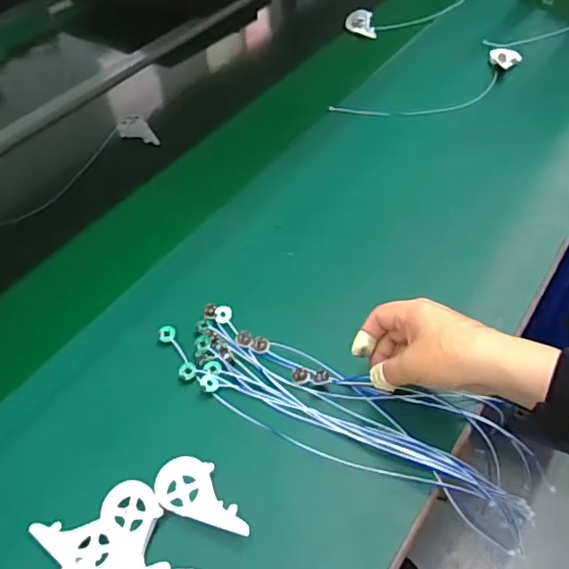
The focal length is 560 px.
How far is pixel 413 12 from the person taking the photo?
1.079 meters

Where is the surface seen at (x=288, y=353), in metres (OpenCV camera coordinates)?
(0.004, 0.069, 0.559)

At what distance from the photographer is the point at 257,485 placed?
47.9cm

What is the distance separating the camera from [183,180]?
0.782 meters

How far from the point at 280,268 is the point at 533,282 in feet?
0.914

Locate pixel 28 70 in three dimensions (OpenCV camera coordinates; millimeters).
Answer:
(-630, -527, 1378)

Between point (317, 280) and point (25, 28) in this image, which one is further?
point (25, 28)

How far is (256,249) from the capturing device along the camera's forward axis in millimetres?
665

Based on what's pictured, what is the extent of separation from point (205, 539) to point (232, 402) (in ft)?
0.400

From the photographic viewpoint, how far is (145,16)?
1.419m

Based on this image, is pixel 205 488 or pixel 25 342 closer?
pixel 205 488

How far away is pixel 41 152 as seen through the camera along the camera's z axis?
1.440 meters

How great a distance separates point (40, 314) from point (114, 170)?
2.937 ft

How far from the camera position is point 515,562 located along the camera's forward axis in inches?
41.97

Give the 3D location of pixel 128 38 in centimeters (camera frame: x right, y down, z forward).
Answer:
(-40.1, -63.3, 144.0)

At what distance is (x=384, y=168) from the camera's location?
791mm

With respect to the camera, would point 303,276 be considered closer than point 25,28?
Yes

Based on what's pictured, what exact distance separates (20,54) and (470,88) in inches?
42.25

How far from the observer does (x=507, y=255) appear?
0.648 metres

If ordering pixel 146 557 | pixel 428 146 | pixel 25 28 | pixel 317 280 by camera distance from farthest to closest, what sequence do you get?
pixel 25 28, pixel 428 146, pixel 317 280, pixel 146 557

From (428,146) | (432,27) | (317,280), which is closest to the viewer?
(317,280)

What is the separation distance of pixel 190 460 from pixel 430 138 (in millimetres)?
587

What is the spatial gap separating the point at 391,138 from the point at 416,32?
0.970 ft
